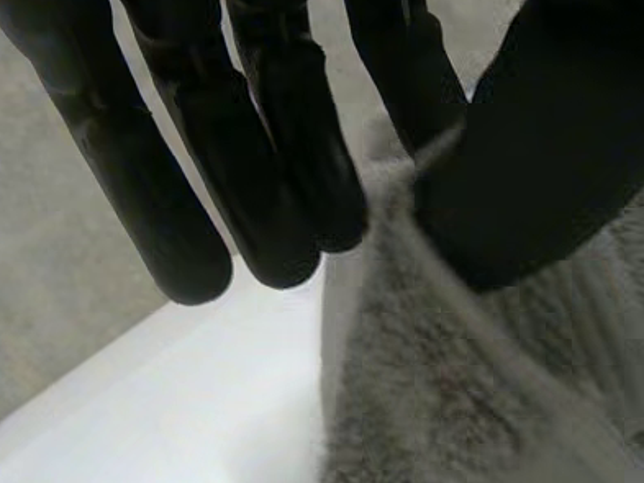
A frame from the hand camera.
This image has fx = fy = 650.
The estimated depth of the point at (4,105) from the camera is 0.562 m.
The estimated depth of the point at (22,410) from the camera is 0.579 m.
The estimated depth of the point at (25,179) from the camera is 0.573 m.
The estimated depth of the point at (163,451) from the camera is 0.306 m.
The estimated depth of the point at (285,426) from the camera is 0.254 m.
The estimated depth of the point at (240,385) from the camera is 0.321 m.
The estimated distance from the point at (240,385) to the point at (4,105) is 0.377 m.
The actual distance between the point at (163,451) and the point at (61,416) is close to 0.205 m.
